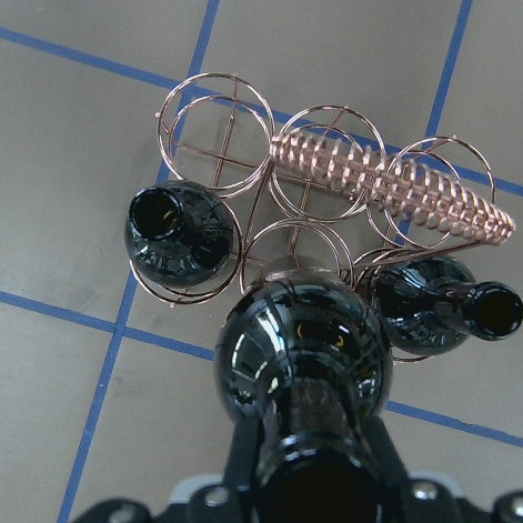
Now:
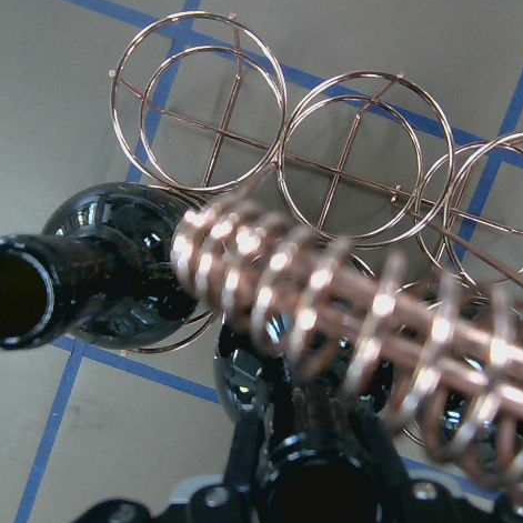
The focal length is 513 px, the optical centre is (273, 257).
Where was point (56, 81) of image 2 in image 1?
[96, 128]
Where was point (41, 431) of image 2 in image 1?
[90, 400]
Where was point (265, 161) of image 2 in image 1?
[260, 170]
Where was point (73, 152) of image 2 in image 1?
[111, 179]
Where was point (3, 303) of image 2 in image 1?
[155, 216]
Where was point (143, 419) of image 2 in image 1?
[172, 383]
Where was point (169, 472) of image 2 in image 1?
[195, 425]
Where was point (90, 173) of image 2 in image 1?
[124, 194]
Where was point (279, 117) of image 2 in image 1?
[266, 142]
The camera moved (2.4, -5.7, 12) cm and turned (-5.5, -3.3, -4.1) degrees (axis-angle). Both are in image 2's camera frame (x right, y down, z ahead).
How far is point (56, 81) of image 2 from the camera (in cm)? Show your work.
Same point in image 1: (96, 128)
Lens distortion: small
Without the rotation = (96, 128) rotated by (5.5, 3.3, 4.1) degrees = (135, 65)
Disparity in x = 135 - 56 = 79 px
Pixels from centre = 135 - 273 = -138 px
Depth = (focal length * move right - pixels from centre * move ahead) / disparity = (513 * 2.4 - (-138) * 12) / 79 = (1231.2 - (-1656)) / 79 = 2887.2 / 79 = 36.5 cm
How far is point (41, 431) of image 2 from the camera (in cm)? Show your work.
Same point in image 1: (90, 400)
Lens distortion: small
Without the rotation = (90, 400) rotated by (5.5, 3.3, 4.1) degrees = (118, 334)
Disparity in y = 334 - 431 = -97 px
Pixels from centre = 334 - 257 = 77 px
Depth = (focal length * move down - pixels from centre * move ahead) / disparity = (513 * (-5.7) - 77 * 12) / (-97) = (-2924.1 - 924) / (-97) = -3848.1 / (-97) = 39.7 cm
